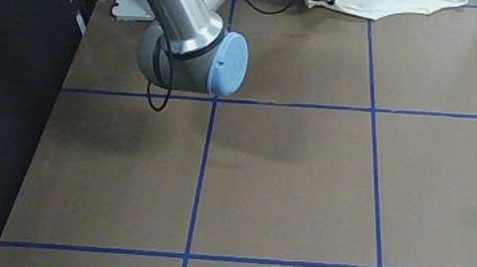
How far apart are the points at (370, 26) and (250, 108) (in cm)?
44.4
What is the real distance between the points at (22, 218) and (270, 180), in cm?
54.1
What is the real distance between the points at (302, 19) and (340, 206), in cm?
58.6
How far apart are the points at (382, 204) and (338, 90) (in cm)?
32.9
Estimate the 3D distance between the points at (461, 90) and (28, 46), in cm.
108.1
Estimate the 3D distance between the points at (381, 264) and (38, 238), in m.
0.72
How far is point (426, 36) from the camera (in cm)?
138.6
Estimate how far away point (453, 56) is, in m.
1.34
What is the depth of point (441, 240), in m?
1.04
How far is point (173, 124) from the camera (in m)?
1.21
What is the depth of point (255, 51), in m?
1.34
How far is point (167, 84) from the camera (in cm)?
92.6
